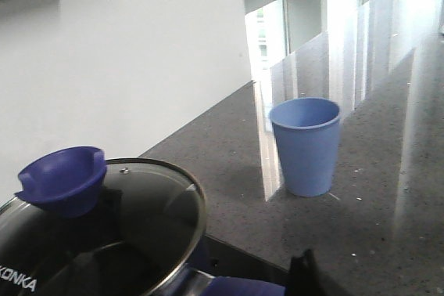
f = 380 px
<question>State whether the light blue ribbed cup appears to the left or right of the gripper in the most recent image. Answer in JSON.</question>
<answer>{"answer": "right"}</answer>
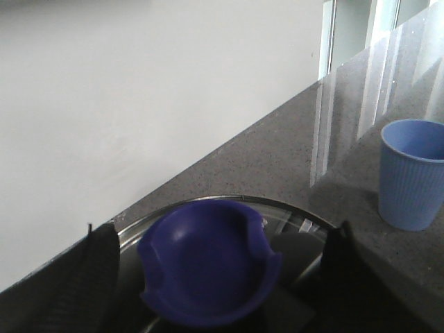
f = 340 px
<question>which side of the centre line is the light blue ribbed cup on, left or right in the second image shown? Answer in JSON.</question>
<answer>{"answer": "right"}</answer>
